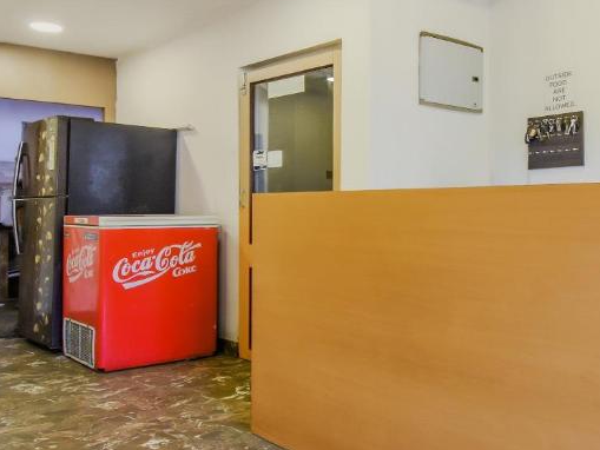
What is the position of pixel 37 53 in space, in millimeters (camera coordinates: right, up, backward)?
(-2235, 1456, -5197)

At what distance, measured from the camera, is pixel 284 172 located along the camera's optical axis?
395cm

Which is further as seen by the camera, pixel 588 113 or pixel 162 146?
pixel 162 146

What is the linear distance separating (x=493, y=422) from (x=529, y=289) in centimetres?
39

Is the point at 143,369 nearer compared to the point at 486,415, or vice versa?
the point at 486,415

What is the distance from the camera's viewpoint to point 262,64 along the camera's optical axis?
3991 millimetres

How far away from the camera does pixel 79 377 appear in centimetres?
352

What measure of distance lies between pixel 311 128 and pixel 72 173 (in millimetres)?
1708

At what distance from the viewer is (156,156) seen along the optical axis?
4.67m

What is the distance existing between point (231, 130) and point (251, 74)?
41cm

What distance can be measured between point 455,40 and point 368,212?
1929 mm

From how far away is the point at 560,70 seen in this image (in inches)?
135

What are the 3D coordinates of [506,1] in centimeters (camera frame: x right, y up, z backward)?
(121, 132, -370)

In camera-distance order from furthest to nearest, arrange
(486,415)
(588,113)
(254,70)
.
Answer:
(254,70) → (588,113) → (486,415)

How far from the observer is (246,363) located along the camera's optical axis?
3.96 metres

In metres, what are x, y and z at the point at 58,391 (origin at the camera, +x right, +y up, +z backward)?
(-1.26, -0.87, -3.23)

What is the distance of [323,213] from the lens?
7.45ft

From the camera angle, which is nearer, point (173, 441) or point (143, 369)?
point (173, 441)

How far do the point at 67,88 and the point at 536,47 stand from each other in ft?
12.5

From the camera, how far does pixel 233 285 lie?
13.9 feet

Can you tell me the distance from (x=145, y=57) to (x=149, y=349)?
2.61 metres

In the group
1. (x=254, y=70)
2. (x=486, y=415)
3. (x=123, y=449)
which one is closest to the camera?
(x=486, y=415)

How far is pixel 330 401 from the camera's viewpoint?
2256mm
